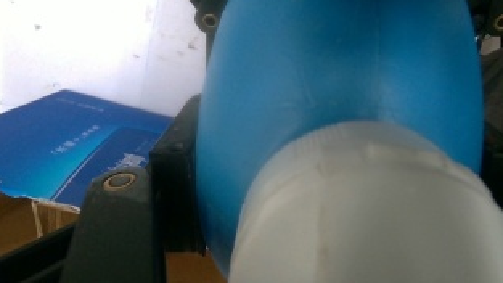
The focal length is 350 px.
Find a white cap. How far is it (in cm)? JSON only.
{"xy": [378, 213], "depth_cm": 5.4}
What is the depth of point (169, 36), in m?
0.34
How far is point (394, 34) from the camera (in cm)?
7.5
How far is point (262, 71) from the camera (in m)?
0.08
